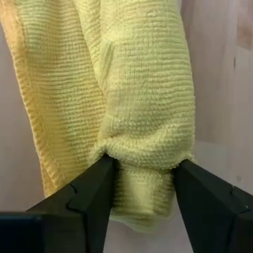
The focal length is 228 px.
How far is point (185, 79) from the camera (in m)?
0.095
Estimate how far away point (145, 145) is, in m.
0.092
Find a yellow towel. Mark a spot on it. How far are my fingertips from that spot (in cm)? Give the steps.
Where the fingertips would meet: at (147, 168), depth ≈ 11.0 cm
Yellow towel: at (138, 105), depth ≈ 9.3 cm
Forward = object depth - fingertip depth = 9.3 - 11.0 = -1.7 cm
Right of the fingertips ≈ -0.5 cm
Down from the fingertips ≈ -2.8 cm
Distance = sqrt(forward^2 + right^2 + down^2) = sqrt((-1.7)^2 + (-0.5)^2 + (-2.8)^2) = 3.3 cm
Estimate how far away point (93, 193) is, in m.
0.069
